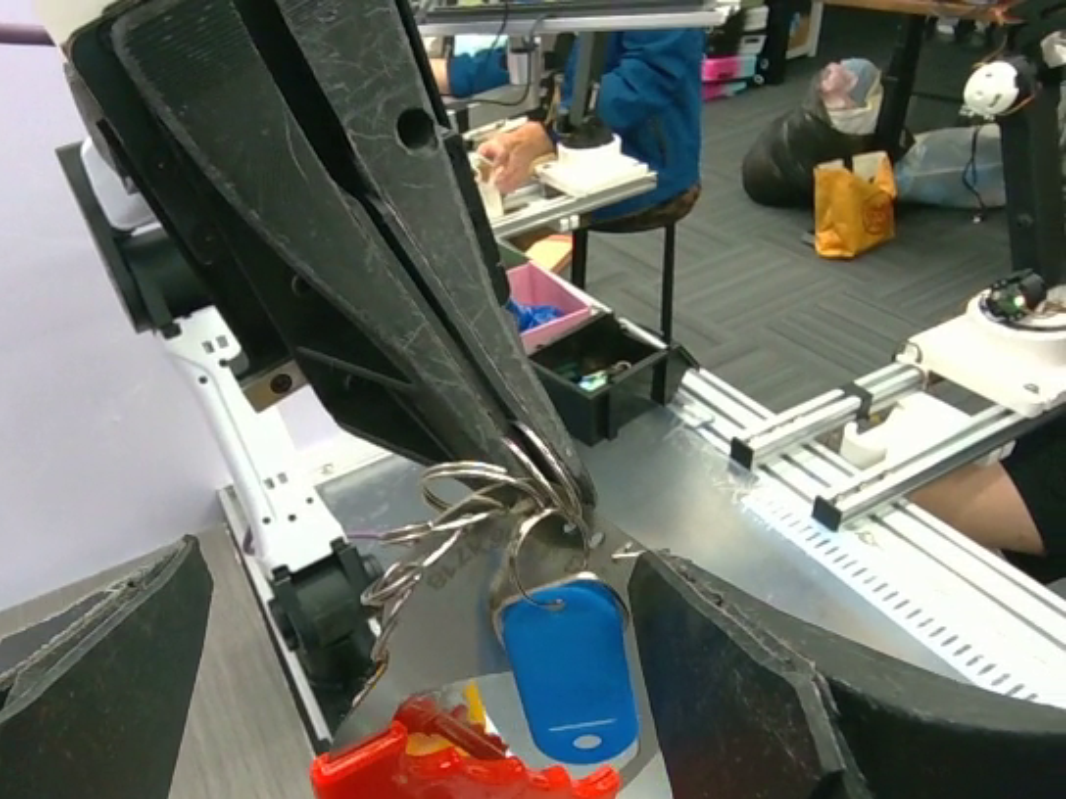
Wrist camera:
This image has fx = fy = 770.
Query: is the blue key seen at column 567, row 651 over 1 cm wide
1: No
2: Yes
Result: 2
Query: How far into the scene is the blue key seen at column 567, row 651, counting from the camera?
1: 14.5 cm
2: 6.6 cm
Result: 1
